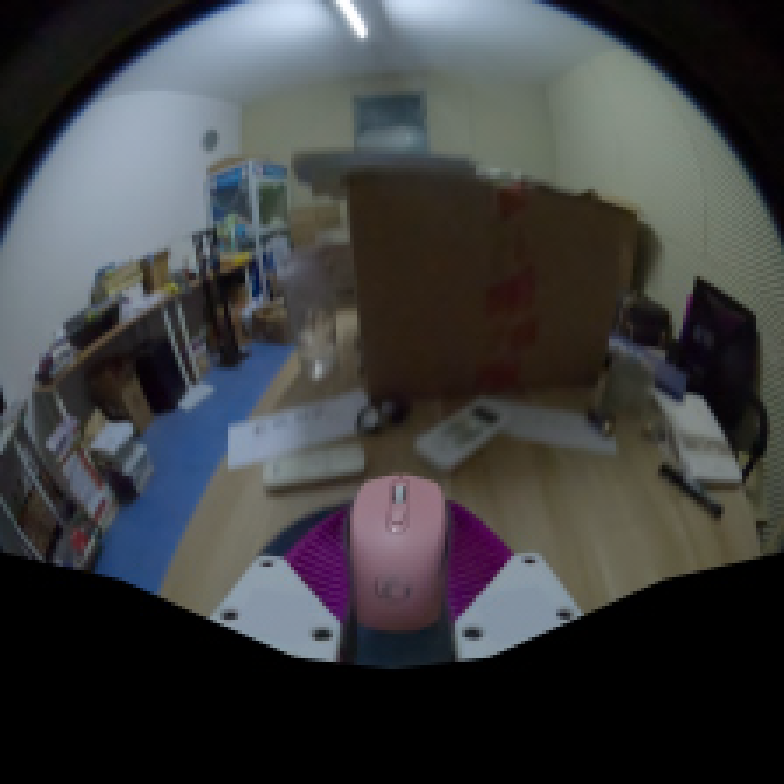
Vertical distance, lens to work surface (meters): 0.26
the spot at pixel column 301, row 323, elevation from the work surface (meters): 0.11
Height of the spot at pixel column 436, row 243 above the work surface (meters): 0.22
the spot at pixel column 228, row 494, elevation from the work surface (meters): 0.00
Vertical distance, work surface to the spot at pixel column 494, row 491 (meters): 0.00
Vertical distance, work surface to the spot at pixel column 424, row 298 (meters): 0.15
